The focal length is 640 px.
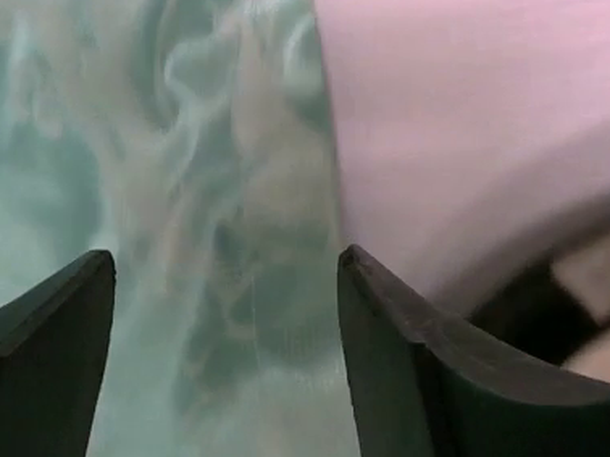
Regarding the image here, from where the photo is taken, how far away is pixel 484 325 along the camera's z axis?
0.644ft

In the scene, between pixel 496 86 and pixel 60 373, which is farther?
pixel 496 86

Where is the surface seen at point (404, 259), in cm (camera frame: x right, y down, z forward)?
(2.9, 0.9, 19.1)

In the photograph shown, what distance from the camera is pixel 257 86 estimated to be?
0.181m

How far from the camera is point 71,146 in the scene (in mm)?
205

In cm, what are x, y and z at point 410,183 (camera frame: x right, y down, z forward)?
(2.9, -1.3, 18.2)

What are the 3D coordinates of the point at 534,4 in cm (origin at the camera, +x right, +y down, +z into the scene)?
(5.8, -5.7, 16.2)

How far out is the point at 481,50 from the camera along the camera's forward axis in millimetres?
169

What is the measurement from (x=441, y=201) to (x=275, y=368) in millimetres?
82

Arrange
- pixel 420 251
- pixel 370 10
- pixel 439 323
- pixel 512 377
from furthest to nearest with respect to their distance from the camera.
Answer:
pixel 420 251 → pixel 370 10 → pixel 439 323 → pixel 512 377

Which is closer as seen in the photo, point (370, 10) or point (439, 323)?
point (439, 323)

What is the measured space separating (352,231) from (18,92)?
0.118m

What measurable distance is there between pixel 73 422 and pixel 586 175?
0.463ft

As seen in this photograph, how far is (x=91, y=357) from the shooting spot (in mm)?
125

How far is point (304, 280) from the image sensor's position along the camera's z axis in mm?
202

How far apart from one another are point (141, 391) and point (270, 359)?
0.057m

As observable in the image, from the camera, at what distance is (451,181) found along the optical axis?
0.181 m

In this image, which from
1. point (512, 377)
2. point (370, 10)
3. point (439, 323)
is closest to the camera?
point (512, 377)

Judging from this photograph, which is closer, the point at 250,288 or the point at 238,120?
the point at 238,120

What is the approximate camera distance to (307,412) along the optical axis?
0.733ft

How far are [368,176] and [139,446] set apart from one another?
14.7 cm

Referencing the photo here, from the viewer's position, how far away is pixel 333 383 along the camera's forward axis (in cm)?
21.6

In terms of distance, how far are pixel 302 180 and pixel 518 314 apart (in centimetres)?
7.4
